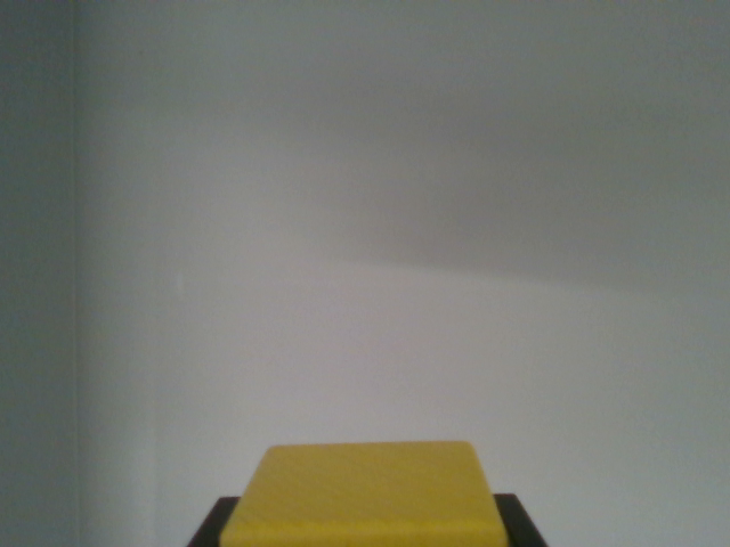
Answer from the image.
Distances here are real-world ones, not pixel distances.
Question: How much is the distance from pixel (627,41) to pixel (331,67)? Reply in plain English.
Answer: approx 0.119 meters

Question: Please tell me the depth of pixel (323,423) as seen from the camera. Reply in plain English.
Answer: Roughly 0.296 meters.

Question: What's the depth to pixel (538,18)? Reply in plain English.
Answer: The camera is 0.280 meters from pixel (538,18).

